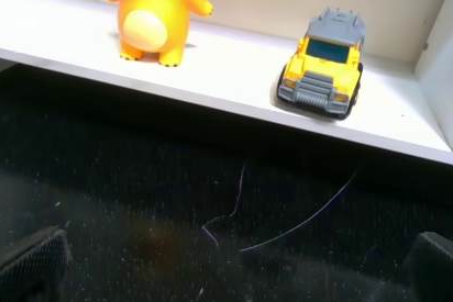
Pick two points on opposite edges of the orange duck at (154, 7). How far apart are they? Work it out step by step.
Actual size ≈ 8.3 cm
Endpoints: (119, 7), (211, 7)
Size in the image = 211 - 119 = 92 px
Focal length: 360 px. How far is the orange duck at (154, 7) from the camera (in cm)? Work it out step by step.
Depth = focal length × actual size / size in the image = 360 × 8.3 / 92 = 32.5 cm
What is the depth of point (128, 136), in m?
0.397
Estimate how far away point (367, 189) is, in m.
0.363
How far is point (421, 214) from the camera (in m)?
0.340
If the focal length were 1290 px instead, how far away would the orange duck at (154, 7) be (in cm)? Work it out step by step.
Depth = focal length × actual size / size in the image = 1290 × 8.3 / 92 = 116.4 cm
